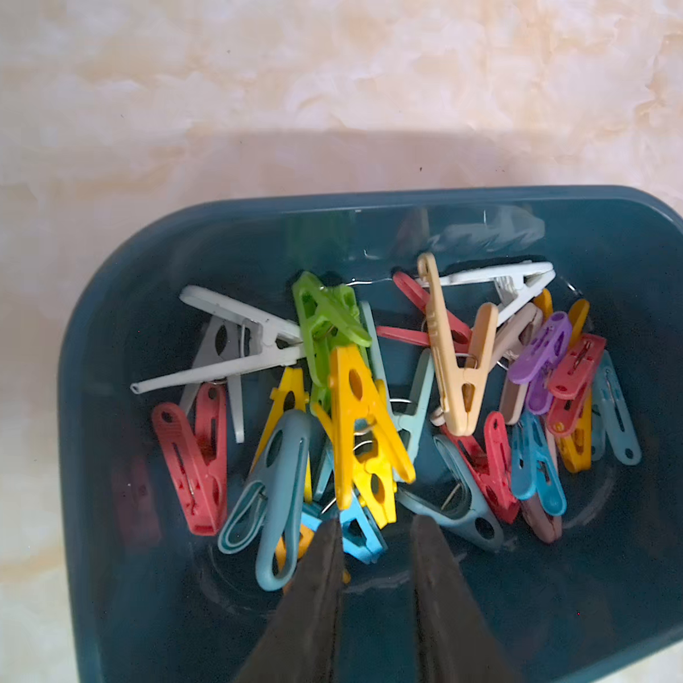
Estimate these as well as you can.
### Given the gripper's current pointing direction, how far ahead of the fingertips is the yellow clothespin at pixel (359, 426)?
0.065 metres.

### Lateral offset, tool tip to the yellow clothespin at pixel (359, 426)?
Left 0.004 metres.

